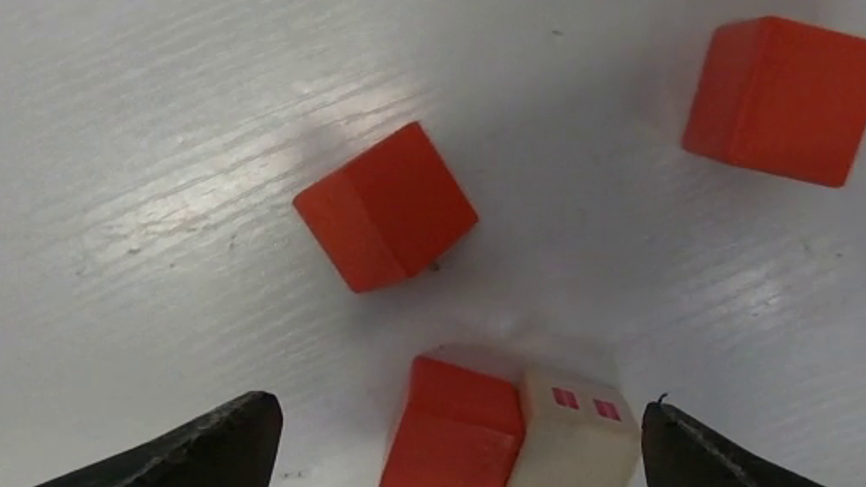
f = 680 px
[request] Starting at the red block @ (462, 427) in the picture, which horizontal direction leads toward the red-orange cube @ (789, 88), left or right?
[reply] right
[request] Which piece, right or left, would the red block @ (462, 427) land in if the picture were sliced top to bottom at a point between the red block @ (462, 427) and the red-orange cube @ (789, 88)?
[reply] left
